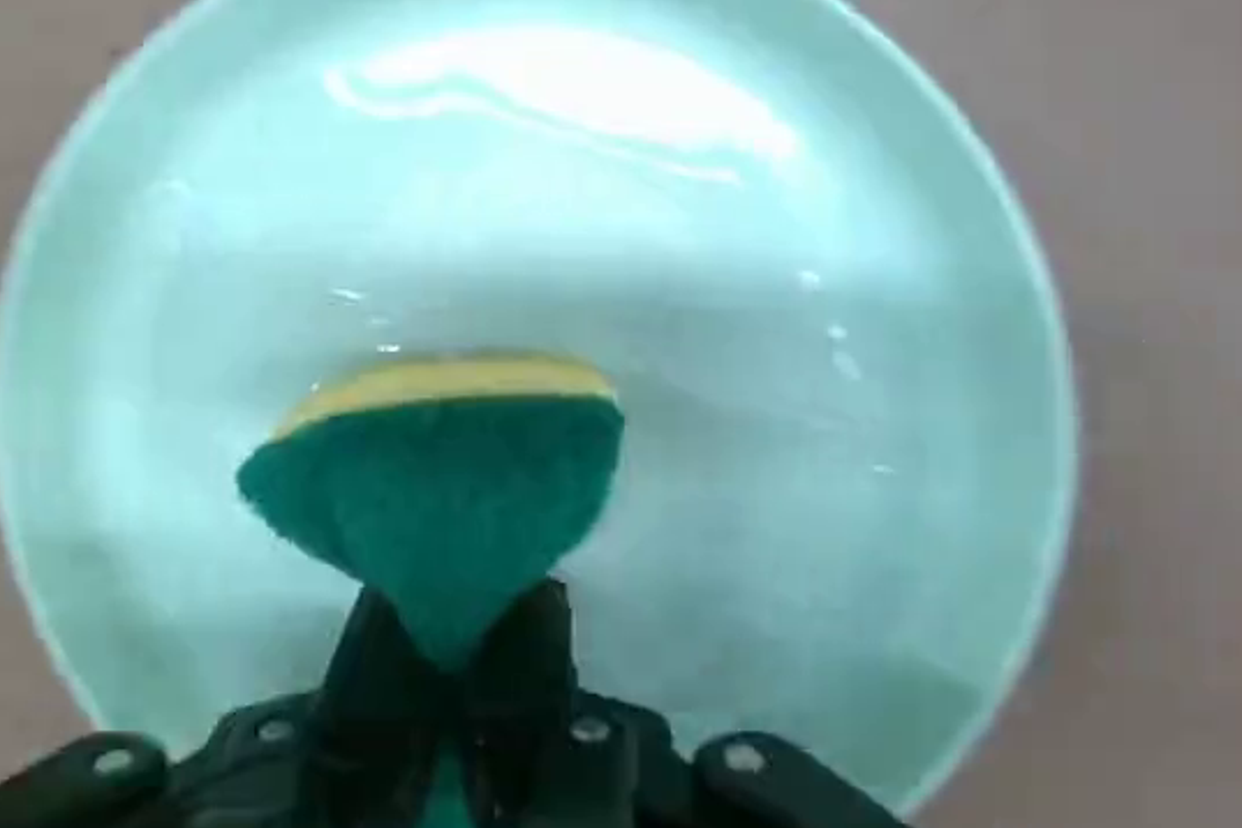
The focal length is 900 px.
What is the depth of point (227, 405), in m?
0.172
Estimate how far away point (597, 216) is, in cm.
15.9
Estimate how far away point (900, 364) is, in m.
0.156
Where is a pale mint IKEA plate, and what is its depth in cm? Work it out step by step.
Location: (572, 128)
Endpoints: (1, 295), (1068, 381)
Span in pixels = √((1068 − 1)² + (381 − 295)²) = 1070 px
Real span ≈ 17.9 cm
Distance = focal length × real span ÷ span in pixels = 900 × 17.9 ÷ 1070 = 15.1 cm
